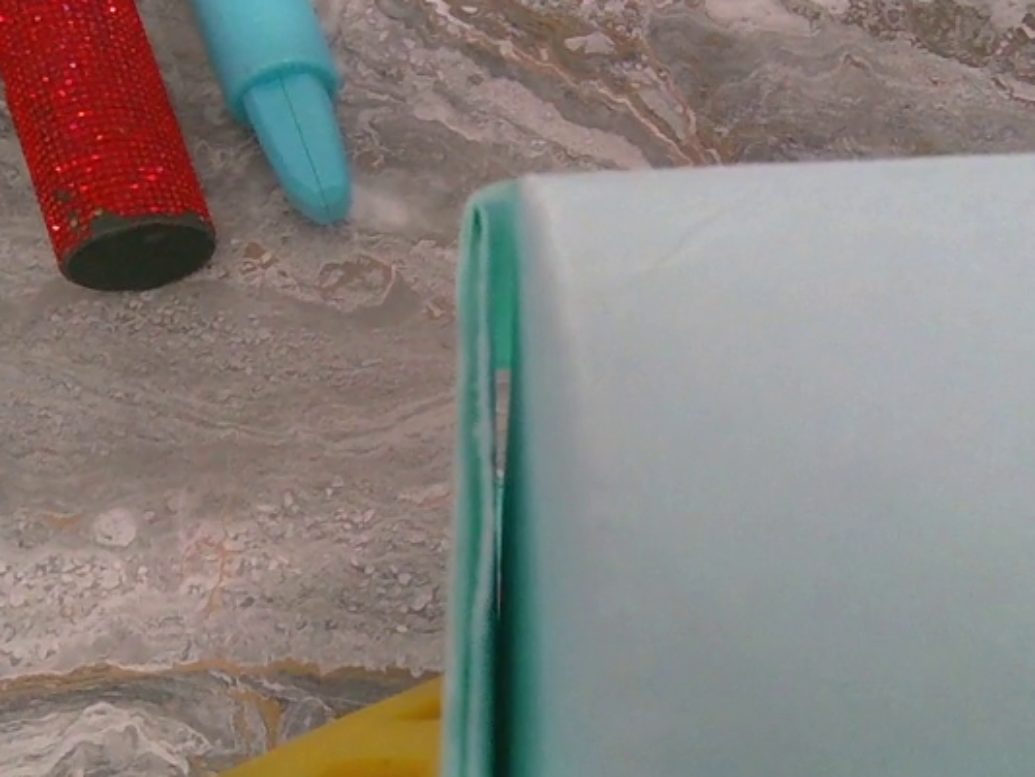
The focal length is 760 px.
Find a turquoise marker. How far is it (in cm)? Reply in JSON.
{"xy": [276, 76], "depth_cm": 20.2}
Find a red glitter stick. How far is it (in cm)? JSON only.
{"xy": [90, 126], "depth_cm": 18.2}
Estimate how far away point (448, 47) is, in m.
0.243
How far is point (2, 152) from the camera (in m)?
0.214
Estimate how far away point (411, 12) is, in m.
0.243
